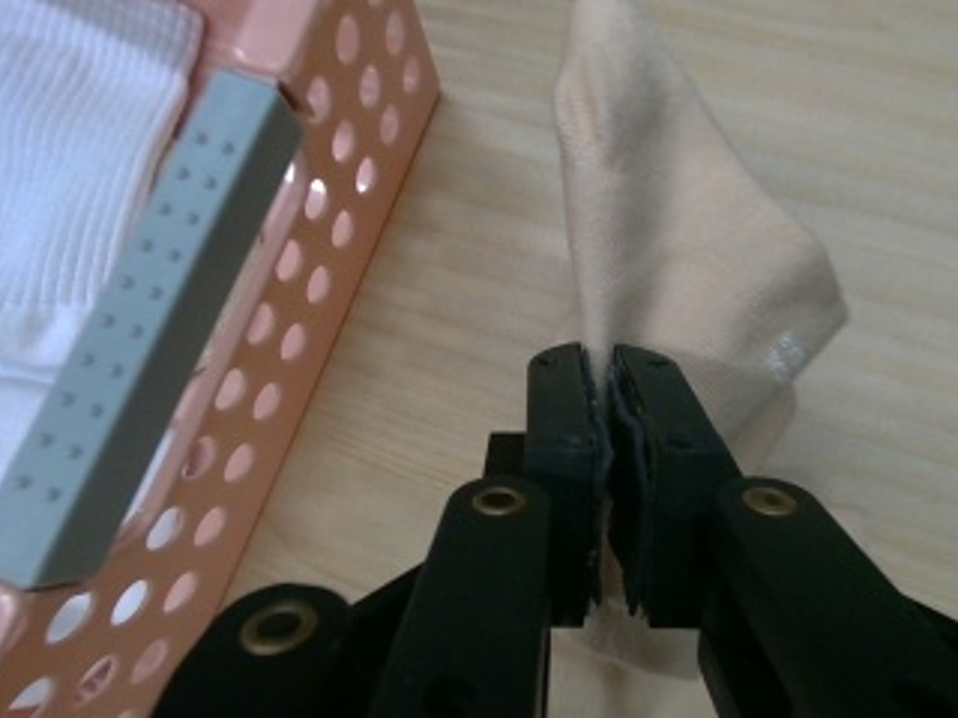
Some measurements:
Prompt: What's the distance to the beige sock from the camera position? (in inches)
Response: 5.1 in

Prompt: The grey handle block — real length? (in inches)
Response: 3.0 in

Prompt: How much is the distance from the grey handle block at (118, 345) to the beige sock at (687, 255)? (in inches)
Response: 3.9 in

